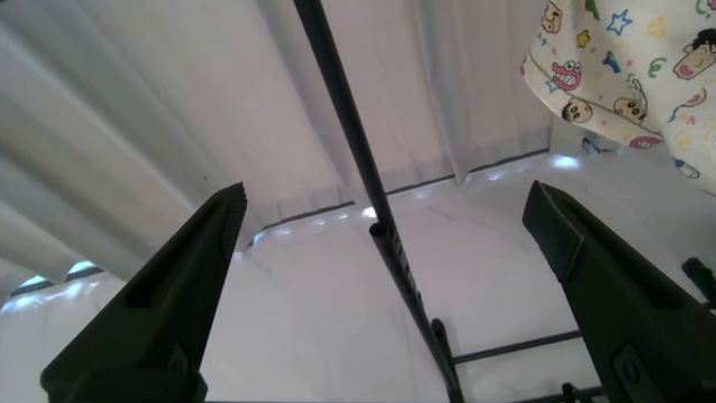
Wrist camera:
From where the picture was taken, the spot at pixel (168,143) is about 1190 mm away.
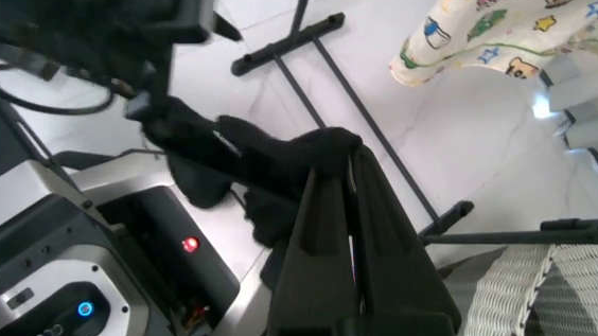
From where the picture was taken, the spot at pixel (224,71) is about 1011 mm away.
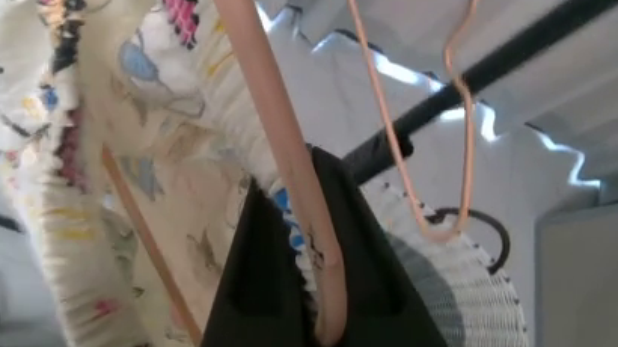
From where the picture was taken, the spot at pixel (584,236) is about 1438 mm away.
